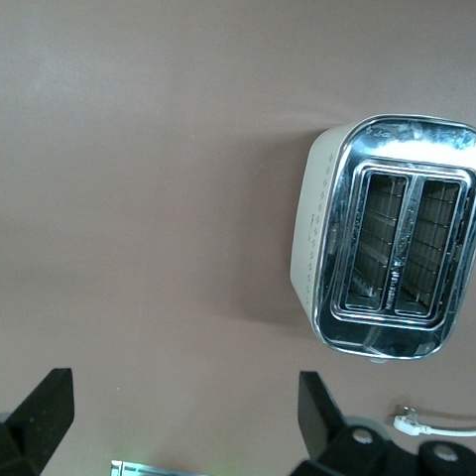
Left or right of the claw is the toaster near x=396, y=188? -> Right
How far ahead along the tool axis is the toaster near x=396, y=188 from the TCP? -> 22.4 centimeters
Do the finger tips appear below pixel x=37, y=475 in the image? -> No
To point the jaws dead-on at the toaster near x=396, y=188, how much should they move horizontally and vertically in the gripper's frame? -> Right 19.2 centimeters / up 8.4 centimeters
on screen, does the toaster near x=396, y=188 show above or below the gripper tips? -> Above
